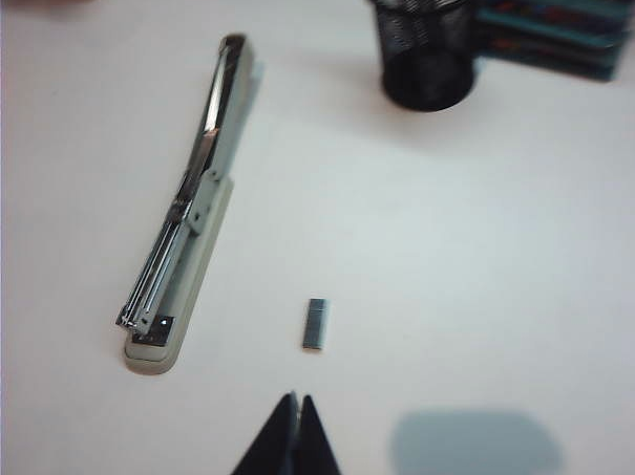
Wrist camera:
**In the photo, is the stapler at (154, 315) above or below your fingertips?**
above

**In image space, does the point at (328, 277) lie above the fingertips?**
yes

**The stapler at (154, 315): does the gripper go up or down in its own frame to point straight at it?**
down

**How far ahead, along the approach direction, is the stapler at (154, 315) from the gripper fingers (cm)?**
17.6 centimetres

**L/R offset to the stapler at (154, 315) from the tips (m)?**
left: 0.120 metres

